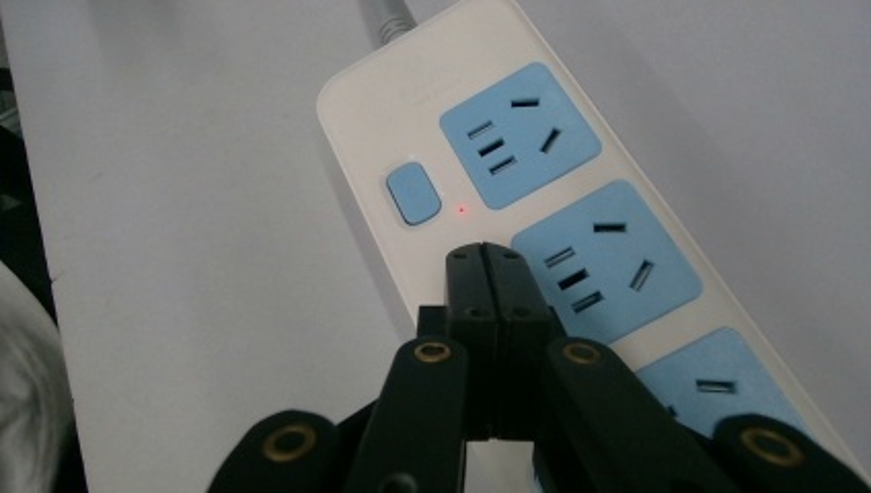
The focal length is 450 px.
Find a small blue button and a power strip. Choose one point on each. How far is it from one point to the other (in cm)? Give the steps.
Small blue button: pixel (411, 190), depth ≈ 12.5 cm
Power strip: pixel (481, 155), depth ≈ 12.3 cm
Difference in the image plane ≈ 2.1 cm
Depth difference = 12.5 − 12.3 = 0.2 cm
Straight-line distance = √(difference in the image plane² + depth difference²) = √(2.1² + 0.2²) = 2.1 cm
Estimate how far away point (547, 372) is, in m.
0.067
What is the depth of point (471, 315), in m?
0.074
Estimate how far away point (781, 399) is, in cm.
9.4
